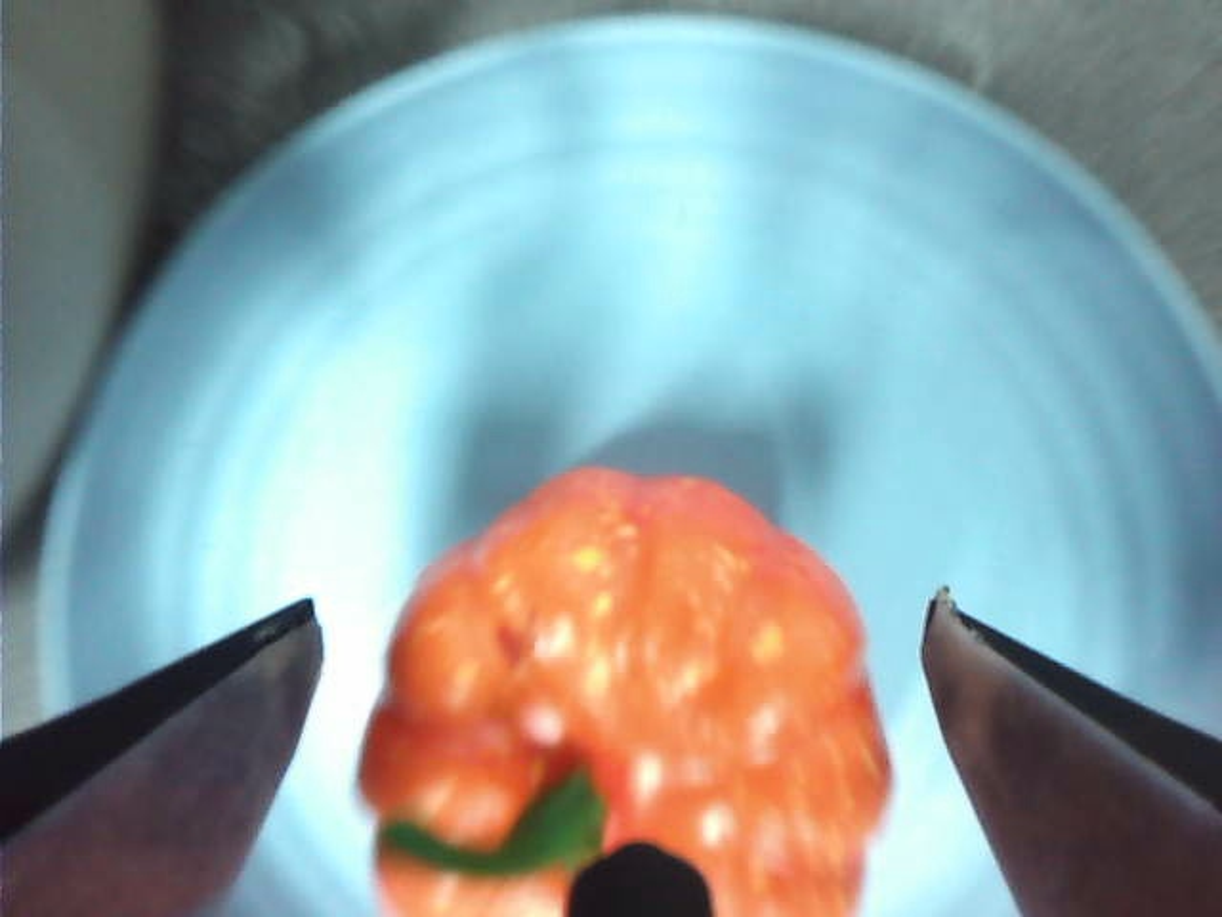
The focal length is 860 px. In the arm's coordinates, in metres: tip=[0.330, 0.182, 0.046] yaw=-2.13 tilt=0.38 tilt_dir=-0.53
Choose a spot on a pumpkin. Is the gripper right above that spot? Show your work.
Pumpkin: at (642, 707)
Spot straight below the gripper: (625, 622)
Offset right in the image: about 0.003 m
Offset up in the image: about -0.006 m
Image right, in the arm's axes = (cos(yaw), sin(yaw)) = (cos(-2.13), sin(-2.13)) = (-0.531, -0.848)
Image up, in the arm's axes = (-sin(yaw), cos(yaw)) = (0.848, -0.531)
Move = offset right * image right + offset up * image up = 0.003 * (-0.531, -0.848) + (-0.006) * (0.848, -0.531) = (-0.007, 0.001) m
Goal = tip + move = (0.330, 0.182) + (-0.007, 0.001) = (0.323, 0.183) m
Distance to move = sqrt((-0.007)^2 + 0.001^2) = 0.007 m
Lined up (within 0.02 m)? 0.007 < 0.02, so yes
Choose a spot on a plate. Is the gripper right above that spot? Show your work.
Plate: at (611, 249)
Spot straight below the gripper: (625, 622)
Offset right in the image: about -0.003 m
Offset up in the image: about 0.064 m
Image right, in the arm's axes = (cos(yaw), sin(yaw)) = (cos(-2.13), sin(-2.13)) = (-0.531, -0.848)
Image up, in the arm's axes = (-sin(yaw), cos(yaw)) = (0.848, -0.531)
Move = offset right * image right + offset up * image up = -0.003 * (-0.531, -0.848) + 0.064 * (0.848, -0.531) = (0.056, -0.031) m
Goal = tip + move = (0.330, 0.182) + (0.056, -0.031) = (0.386, 0.151) m
Distance to move = sqrt(0.056^2 + (-0.031)^2) = 0.064 m
Lined up (within 0.02 m)? 0.064 >= 0.02, so no
